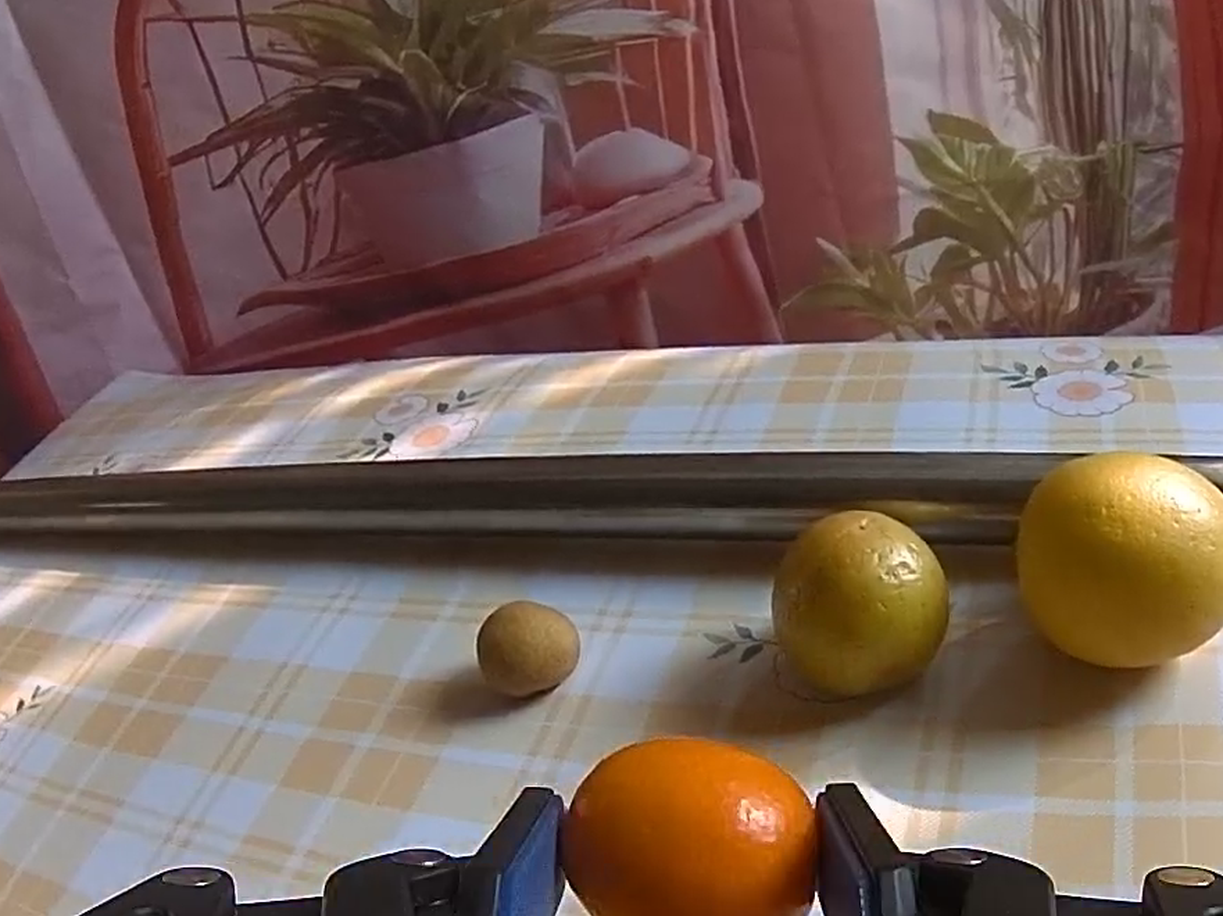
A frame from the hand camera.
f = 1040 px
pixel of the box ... not in view
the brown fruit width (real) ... 3.0 centimeters
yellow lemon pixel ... column 1134, row 560
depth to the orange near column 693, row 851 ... 12.6 centimeters
